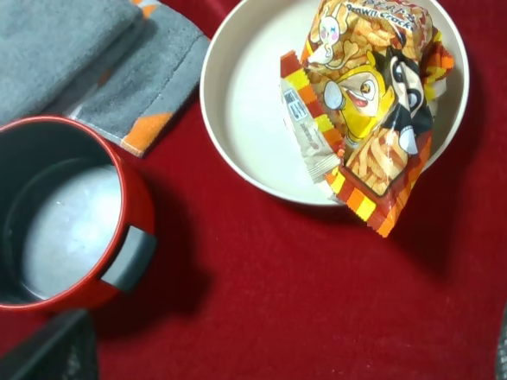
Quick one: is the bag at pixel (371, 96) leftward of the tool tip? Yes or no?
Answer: no
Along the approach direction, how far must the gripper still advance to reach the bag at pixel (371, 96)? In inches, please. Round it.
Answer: 12 inches
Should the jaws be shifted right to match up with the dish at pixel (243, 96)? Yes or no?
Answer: no
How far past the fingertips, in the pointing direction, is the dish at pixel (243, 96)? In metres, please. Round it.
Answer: 0.35 metres
